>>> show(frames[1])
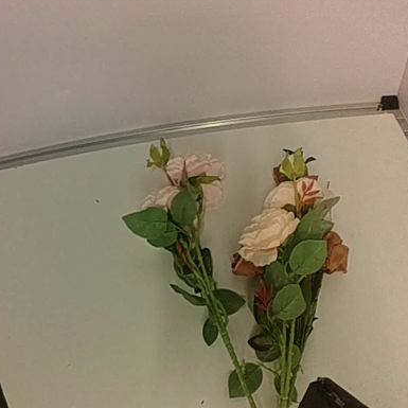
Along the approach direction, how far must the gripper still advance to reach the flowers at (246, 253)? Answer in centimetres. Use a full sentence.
The fingertips would draw level with the flowers at (246, 253) after a forward move of 24.6 cm.

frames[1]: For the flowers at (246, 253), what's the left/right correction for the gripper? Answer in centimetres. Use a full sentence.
The lateral offset of the flowers at (246, 253) from the gripper fingertips is 9.2 cm right.

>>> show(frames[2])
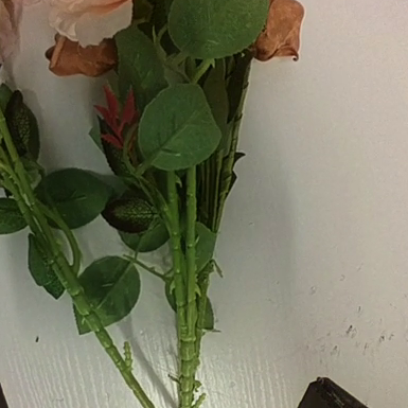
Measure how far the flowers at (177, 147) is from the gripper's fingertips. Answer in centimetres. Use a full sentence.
The separation between the fingertips and the flowers at (177, 147) measures 9.4 cm.

